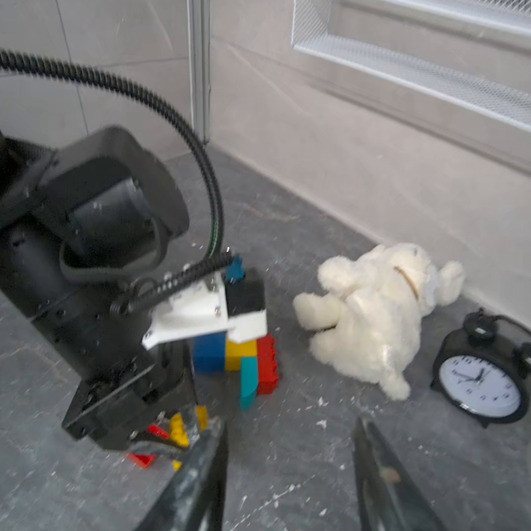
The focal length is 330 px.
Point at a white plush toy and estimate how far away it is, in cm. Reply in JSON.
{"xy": [388, 289], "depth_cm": 41.2}
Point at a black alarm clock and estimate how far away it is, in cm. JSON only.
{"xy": [485, 370], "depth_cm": 37.1}
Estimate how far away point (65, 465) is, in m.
0.320
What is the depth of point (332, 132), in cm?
64.7
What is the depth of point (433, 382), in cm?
42.9
